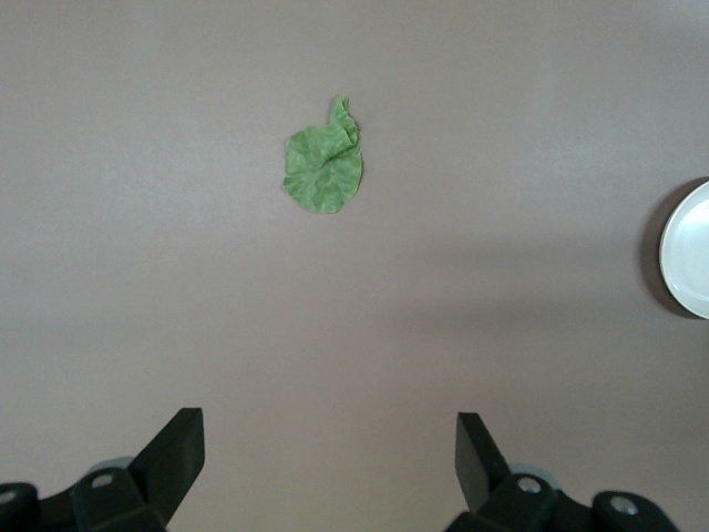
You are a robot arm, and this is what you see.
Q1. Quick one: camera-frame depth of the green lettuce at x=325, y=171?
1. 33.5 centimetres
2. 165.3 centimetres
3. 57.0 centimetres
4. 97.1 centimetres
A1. 3

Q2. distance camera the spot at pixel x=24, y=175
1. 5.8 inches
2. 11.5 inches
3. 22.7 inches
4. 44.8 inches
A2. 3

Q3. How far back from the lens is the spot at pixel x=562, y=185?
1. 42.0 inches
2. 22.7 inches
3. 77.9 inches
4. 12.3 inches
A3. 2

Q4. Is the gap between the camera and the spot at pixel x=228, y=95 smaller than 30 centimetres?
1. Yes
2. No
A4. 2

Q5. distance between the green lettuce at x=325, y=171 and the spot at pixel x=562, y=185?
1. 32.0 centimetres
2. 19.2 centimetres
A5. 1

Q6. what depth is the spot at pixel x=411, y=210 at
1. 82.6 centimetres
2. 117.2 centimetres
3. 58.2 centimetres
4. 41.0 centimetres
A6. 3

